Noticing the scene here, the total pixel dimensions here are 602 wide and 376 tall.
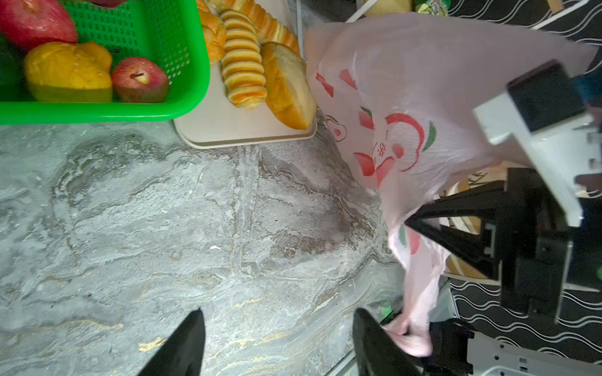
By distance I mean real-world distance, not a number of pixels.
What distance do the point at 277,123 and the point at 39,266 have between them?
352mm

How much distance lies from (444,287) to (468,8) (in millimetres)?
659

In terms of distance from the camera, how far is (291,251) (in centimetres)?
41.9

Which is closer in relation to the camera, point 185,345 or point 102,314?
point 185,345

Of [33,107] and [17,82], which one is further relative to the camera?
[17,82]

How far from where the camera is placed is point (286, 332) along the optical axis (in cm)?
38.7

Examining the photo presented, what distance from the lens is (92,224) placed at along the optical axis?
0.832 feet

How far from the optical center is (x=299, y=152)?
0.468 meters

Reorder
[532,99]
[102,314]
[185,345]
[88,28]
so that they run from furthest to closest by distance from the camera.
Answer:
[88,28]
[102,314]
[532,99]
[185,345]

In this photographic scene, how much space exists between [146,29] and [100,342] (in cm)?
35.3

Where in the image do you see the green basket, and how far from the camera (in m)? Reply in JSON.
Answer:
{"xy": [85, 113], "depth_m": 0.195}

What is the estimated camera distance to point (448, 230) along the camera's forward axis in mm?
243

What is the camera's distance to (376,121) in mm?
264

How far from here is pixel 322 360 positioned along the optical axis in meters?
0.422

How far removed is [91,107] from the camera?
0.197 meters

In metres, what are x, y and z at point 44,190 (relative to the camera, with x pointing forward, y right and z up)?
(0.232, -0.261, -0.002)

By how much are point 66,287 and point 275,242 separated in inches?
10.10

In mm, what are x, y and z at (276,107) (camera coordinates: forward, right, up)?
(423, -45, 131)
